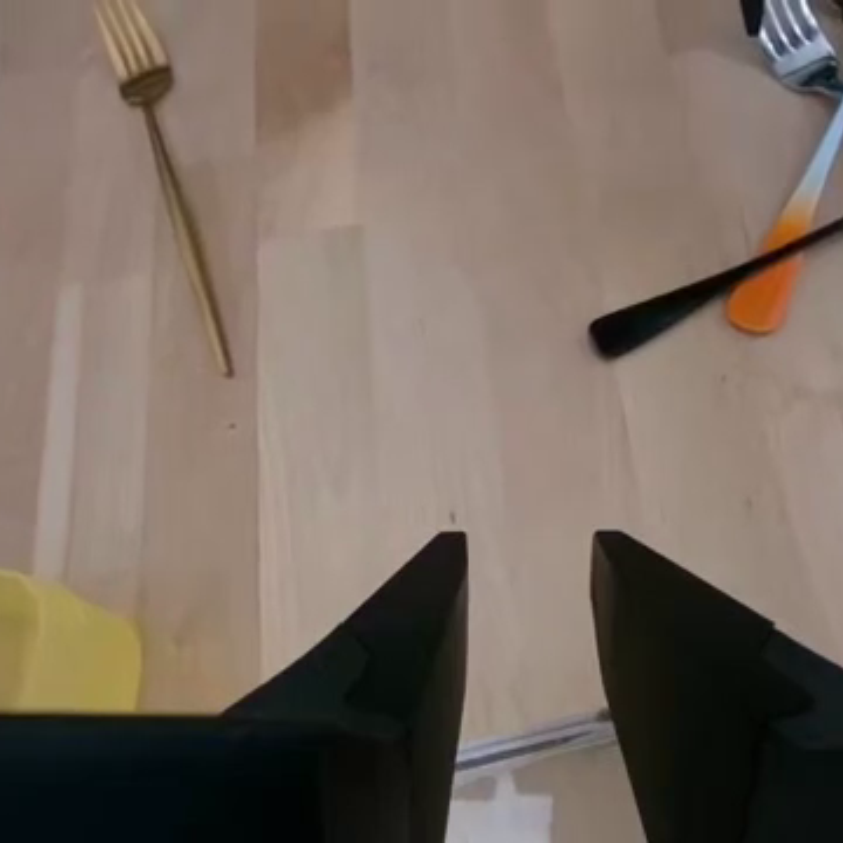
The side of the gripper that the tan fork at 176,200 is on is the left.
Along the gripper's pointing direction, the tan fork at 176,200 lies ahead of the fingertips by 25.8 centimeters.
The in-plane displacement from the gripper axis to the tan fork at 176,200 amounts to 13.7 centimeters to the left and 3.7 centimeters up.
